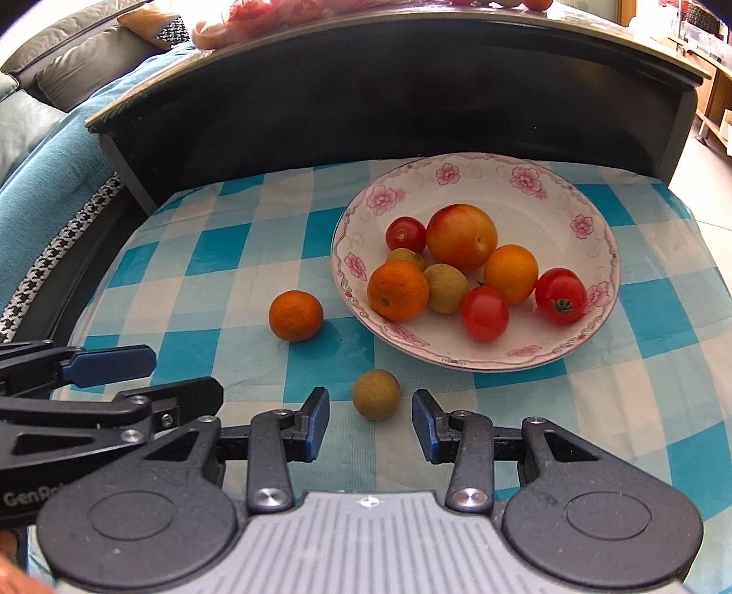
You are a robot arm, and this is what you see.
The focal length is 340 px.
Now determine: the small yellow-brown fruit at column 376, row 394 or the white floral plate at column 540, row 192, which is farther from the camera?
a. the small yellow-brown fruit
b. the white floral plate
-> b
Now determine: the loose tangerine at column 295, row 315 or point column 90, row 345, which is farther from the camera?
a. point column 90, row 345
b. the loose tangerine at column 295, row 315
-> a
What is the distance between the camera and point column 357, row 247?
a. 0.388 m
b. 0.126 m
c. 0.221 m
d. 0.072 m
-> c
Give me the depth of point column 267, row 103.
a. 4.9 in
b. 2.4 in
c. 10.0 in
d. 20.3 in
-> c
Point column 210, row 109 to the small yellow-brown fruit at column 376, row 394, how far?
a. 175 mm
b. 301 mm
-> b
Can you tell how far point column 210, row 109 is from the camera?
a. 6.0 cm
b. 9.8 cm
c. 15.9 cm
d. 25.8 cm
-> d
